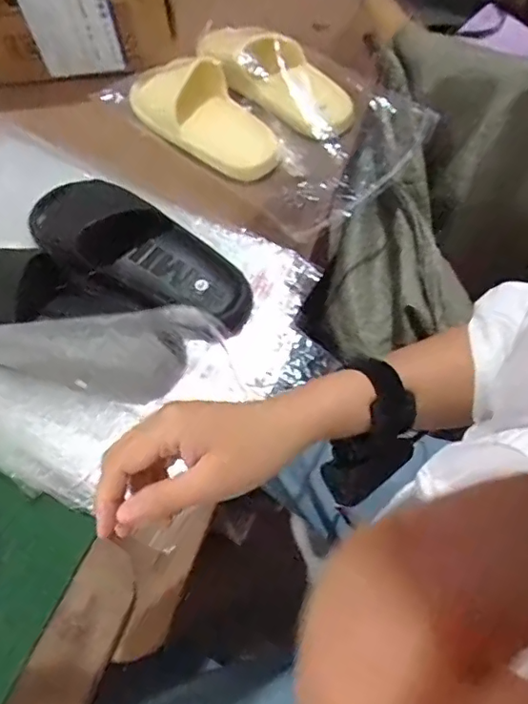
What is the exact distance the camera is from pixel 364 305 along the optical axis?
720mm

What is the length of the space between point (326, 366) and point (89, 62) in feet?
1.727

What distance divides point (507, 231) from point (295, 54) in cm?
39.6

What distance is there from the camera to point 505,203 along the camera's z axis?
767 millimetres

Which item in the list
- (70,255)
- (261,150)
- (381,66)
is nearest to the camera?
(70,255)

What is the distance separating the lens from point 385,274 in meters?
0.753

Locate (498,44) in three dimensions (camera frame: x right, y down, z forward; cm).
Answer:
(39.0, -51.1, 91.7)

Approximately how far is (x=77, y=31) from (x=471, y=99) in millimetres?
497

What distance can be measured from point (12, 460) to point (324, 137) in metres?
0.496

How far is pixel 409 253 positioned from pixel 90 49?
1.609 feet

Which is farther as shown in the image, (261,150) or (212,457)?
(261,150)

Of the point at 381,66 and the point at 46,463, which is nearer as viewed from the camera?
the point at 46,463

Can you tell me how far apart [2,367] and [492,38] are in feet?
2.974

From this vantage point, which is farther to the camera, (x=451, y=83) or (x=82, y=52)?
(x=82, y=52)

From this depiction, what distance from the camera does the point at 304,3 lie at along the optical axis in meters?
0.783

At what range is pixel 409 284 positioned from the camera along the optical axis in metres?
0.650

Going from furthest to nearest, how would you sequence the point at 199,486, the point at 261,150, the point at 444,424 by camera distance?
the point at 261,150, the point at 444,424, the point at 199,486

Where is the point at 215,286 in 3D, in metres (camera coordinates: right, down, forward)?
(-0.050, -0.067, 0.568)

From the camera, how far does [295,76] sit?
0.679 m

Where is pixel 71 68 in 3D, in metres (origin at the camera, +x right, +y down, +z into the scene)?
(-0.256, -0.377, 0.734)

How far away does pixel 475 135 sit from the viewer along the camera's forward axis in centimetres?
70.2

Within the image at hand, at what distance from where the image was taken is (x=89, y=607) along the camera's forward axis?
1.484 ft

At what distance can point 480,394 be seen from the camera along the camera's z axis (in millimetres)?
383
